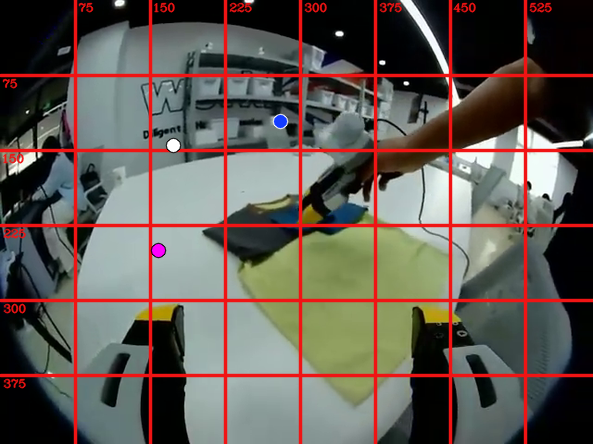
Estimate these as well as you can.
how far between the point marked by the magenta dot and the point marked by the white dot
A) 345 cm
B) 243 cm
B
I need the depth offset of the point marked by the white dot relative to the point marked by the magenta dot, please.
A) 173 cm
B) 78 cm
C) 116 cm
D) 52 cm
A
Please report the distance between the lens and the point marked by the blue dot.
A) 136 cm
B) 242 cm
B
